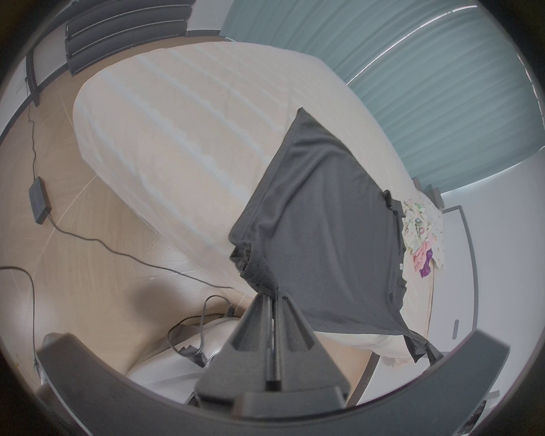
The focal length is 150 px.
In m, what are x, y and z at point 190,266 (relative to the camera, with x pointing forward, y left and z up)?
(0.491, 0.297, -0.179)

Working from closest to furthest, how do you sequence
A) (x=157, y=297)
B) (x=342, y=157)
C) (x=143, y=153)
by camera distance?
(x=143, y=153) < (x=342, y=157) < (x=157, y=297)

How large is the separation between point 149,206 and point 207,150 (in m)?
0.121

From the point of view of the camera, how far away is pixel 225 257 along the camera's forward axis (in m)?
0.189

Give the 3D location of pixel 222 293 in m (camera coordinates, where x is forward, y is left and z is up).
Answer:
(0.516, 0.187, -0.289)

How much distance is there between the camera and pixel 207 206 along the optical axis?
16.8cm

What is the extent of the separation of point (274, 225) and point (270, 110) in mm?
233

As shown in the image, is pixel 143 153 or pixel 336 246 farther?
pixel 336 246

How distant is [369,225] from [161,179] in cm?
42.1

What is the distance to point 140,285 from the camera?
37.4 centimetres

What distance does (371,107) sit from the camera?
1.087 meters

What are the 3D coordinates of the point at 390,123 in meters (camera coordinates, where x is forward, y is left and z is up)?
(1.098, -1.213, 0.962)

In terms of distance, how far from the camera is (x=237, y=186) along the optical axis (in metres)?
0.186

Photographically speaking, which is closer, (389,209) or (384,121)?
(389,209)

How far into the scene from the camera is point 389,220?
42.6cm

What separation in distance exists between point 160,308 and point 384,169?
3.493ft

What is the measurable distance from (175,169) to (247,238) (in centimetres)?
12.3

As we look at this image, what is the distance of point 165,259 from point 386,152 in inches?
48.69

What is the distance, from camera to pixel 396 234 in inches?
17.21

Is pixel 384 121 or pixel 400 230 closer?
pixel 400 230

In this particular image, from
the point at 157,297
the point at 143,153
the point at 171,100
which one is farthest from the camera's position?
the point at 157,297

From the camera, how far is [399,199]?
58.6 centimetres

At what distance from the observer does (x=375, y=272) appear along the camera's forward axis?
306 mm
